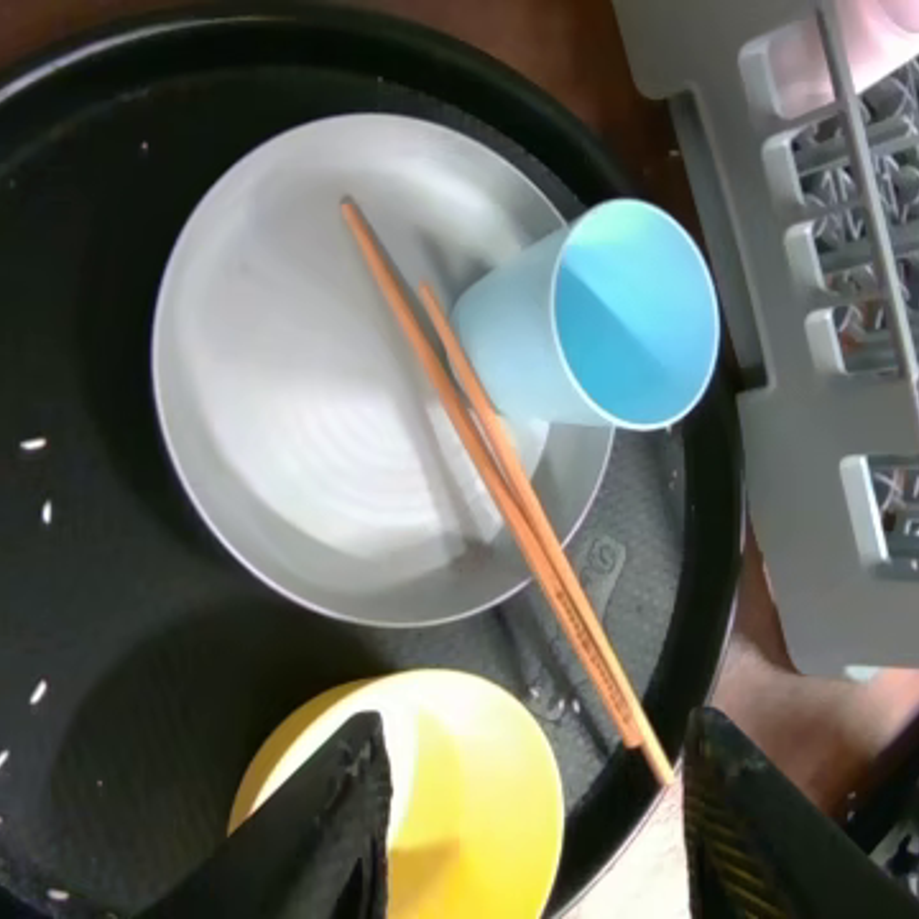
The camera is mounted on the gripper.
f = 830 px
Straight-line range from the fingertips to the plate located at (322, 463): 22.3 cm.
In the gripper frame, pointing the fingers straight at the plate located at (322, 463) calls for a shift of 8.0 cm left and 6.1 cm down.
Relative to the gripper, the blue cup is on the right.
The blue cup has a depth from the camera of 30.6 cm.
